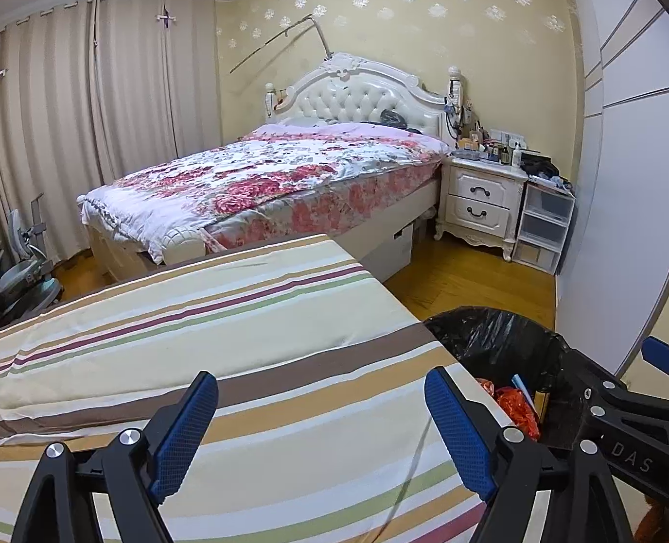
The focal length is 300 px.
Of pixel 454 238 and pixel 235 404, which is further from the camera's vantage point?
pixel 454 238

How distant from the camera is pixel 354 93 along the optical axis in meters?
2.109

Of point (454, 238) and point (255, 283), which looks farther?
point (454, 238)

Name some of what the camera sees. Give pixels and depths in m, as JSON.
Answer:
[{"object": "floral quilt", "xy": [277, 173], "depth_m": 0.889}, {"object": "white nightstand", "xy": [480, 203], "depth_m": 1.617}, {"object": "striped tablecloth", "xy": [171, 338], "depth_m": 0.282}]

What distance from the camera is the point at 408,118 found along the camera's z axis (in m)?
1.969

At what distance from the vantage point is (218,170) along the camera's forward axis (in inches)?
42.04

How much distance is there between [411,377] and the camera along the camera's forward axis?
0.232 m

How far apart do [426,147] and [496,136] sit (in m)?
0.730

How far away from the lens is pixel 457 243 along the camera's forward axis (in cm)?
186.6

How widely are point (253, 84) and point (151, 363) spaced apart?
10.902ft

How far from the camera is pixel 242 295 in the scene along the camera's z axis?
13.63 inches

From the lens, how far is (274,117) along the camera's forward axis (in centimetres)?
268.9

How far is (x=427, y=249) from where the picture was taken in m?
1.798

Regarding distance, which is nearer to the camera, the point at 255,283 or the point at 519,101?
the point at 255,283

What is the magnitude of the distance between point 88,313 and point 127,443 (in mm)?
405

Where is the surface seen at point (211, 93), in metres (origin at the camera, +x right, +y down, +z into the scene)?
(-1.293, -1.968, 2.618)

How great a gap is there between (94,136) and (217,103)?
1.409 metres

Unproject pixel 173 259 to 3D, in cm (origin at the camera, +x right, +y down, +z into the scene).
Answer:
(-31.3, -2.9, 52.3)
